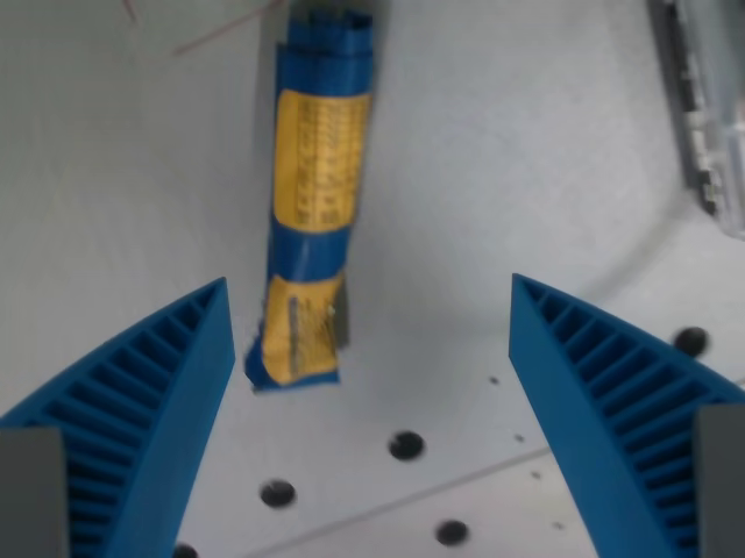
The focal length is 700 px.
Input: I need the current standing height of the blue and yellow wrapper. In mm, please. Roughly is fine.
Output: 37
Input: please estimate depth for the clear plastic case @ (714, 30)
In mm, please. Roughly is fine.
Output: 254
